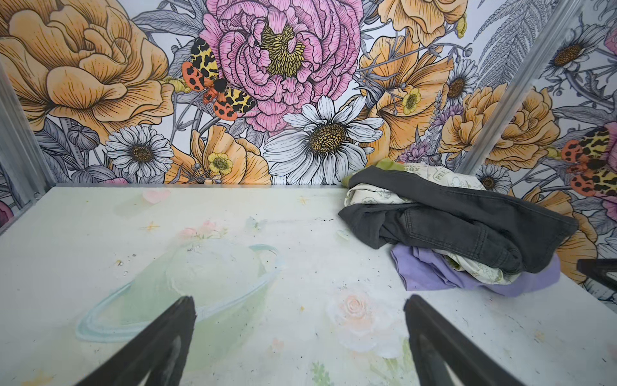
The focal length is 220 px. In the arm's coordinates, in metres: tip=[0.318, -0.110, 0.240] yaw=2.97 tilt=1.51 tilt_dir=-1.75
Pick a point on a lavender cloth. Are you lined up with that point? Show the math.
Lavender cloth: pixel (425, 271)
Going straight down, the gripper lands: below the picture
Gap right in the picture ≈ 0.296 m
Gap up in the picture ≈ 0.235 m
Picture right, in the arm's axes = (cos(yaw), sin(yaw)) = (cos(2.97), sin(2.97)) = (-0.985, 0.171)
Picture up, in the arm's axes = (-sin(yaw), cos(yaw)) = (-0.171, -0.985)
Move = gap right * picture right + gap up * picture up = 0.296 * (-0.985, 0.171) + 0.235 * (-0.171, -0.985) = (-0.332, -0.181) m
New position = tip + move = (0.318, -0.110) + (-0.332, -0.181) = (-0.014, -0.291) m
Distance to move = sqrt((-0.332)^2 + (-0.181)^2) = 0.378 m
Lined up (within 0.02 m)? 0.378 >= 0.02, so no
